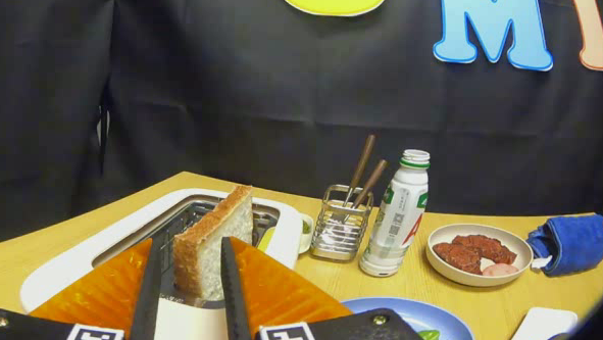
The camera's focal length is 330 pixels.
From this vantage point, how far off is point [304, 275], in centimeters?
45.4 centimeters

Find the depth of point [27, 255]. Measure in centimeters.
32.3 centimeters

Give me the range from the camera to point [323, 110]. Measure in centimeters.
72.1 centimeters

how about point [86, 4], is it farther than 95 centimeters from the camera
No

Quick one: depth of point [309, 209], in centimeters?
69.1 centimeters

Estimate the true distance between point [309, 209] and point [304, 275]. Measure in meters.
0.250 meters

